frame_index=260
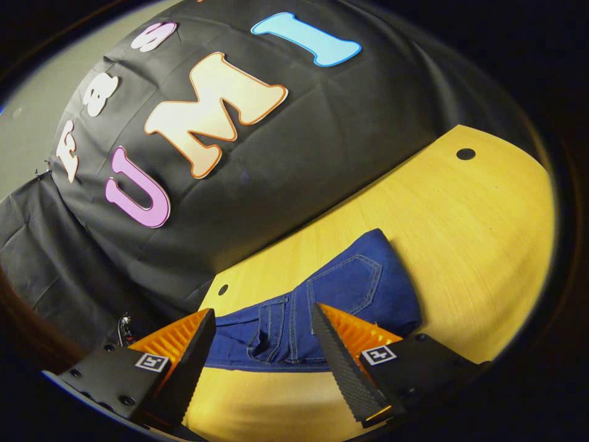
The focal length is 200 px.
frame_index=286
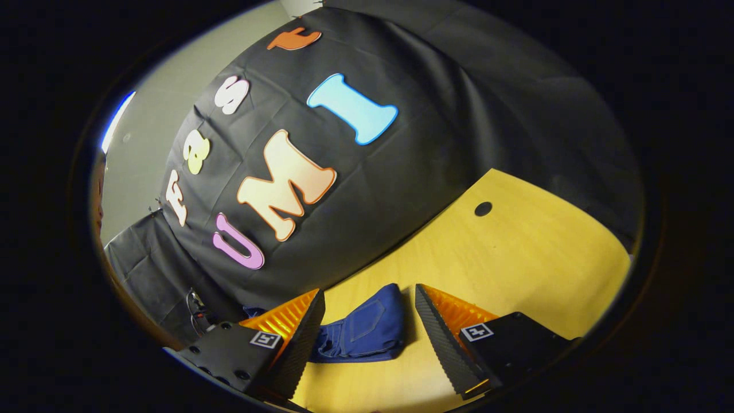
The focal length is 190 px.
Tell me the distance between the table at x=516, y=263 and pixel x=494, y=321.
approx 28.4 cm

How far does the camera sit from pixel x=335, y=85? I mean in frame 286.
It's roughly 46.2 cm from the lens.

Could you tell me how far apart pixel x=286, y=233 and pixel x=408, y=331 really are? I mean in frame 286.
54.1 cm or so.

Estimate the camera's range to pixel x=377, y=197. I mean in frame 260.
Roughly 45.8 cm from the viewpoint.

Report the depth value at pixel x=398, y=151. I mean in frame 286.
Maybe 51.8 cm.

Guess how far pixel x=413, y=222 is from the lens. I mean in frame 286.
Somewhere near 60.6 cm.

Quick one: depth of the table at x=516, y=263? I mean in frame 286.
The camera is 24.6 cm from the table at x=516, y=263.

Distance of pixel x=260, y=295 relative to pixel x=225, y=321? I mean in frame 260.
Around 13.3 cm, point to point.

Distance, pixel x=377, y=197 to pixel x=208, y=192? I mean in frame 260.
About 44.9 cm, straight-line.

